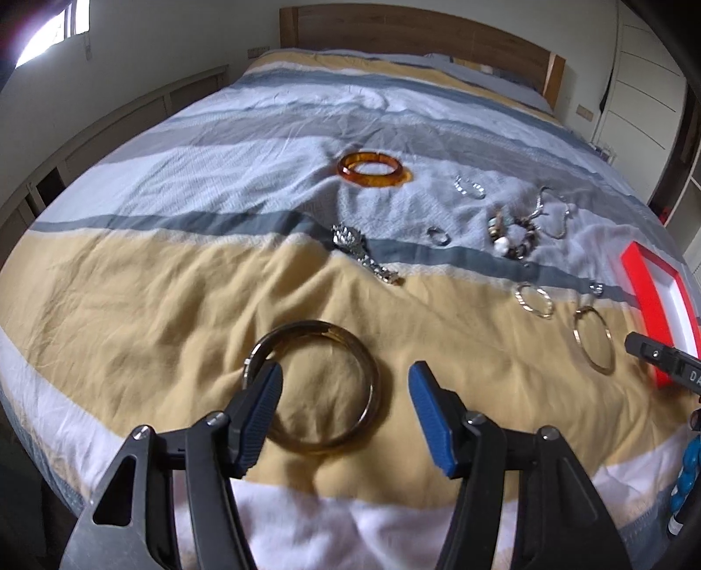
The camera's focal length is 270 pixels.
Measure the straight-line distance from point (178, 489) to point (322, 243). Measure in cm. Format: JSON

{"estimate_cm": 19.7}

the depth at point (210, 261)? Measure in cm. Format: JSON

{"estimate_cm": 19.1}

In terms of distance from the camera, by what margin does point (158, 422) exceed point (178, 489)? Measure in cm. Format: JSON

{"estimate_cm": 2.2}

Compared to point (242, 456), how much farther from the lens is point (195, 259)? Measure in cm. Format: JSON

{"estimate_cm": 12.9}

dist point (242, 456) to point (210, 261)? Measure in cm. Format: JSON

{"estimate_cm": 16.6}

